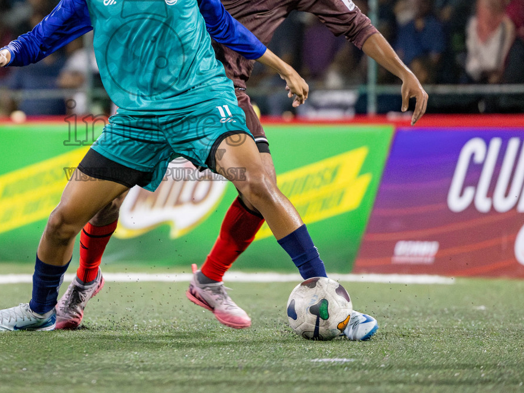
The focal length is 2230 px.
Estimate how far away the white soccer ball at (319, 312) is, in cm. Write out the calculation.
Opposite edges: (286, 311), (353, 311)
True span ≈ 28.3 cm
Span in the image = 353 - 286 = 67 px
Depth = focal length · true span / span in the image = 2230 · 28.3 / 67 = 941.9 cm
